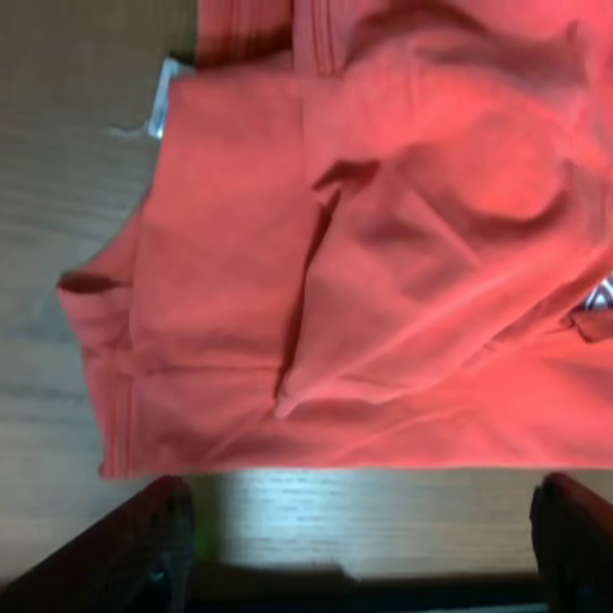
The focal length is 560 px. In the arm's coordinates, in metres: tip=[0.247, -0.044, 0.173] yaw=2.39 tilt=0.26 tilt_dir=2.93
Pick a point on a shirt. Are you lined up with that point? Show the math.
Shirt: at (499, 256)
Spot straight below the gripper: (279, 259)
Gap right in the picture ~ 0.109 m
Gap up in the picture ~ -0.001 m
Picture right, in the arm's axes = (cos(yaw), sin(yaw)) = (cos(2.39), sin(2.39)) = (-0.731, 0.683)
Picture up, in the arm's axes = (-sin(yaw), cos(yaw)) = (-0.683, -0.731)
Move = gap right * picture right + gap up * picture up = 0.109 * (-0.731, 0.683) + (-0.001) * (-0.683, -0.731) = (-0.079, 0.075) m
New position = tip + move = (0.247, -0.044) + (-0.079, 0.075) = (0.168, 0.031) m
Distance to move = sqrt((-0.079)**2 + 0.075**2) = 0.109 m
Lined up (within 0.02 m)? 0.109 >= 0.02, so no
